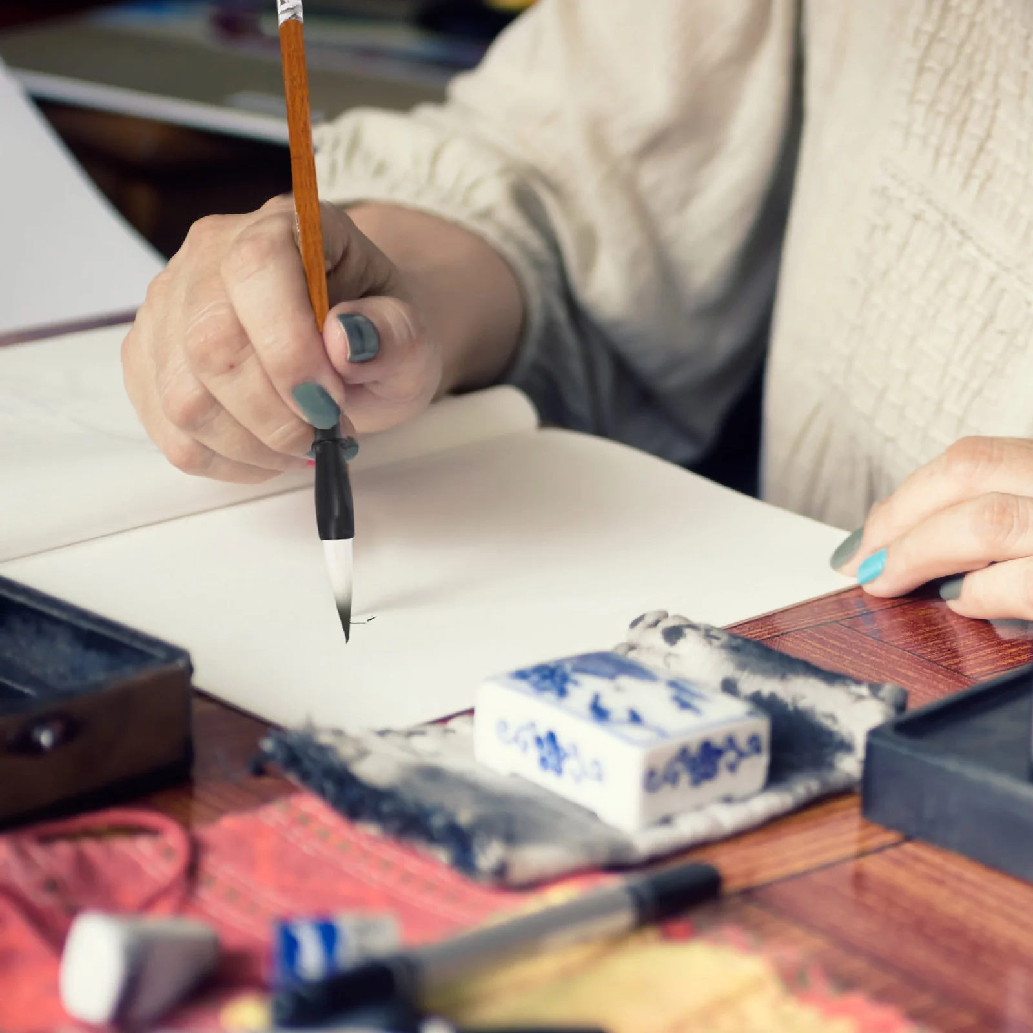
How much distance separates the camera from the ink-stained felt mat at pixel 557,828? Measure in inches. Around 20.4 inches
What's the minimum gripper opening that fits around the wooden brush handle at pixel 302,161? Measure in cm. Around 0.7 centimetres
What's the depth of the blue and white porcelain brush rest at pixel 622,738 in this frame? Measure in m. Around 0.520 metres
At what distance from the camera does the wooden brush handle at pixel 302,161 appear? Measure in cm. Around 65.8 centimetres
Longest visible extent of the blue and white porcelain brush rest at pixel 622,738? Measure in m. Around 0.073 metres
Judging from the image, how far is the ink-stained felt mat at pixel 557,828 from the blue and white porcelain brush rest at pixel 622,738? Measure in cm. Around 2.7 centimetres
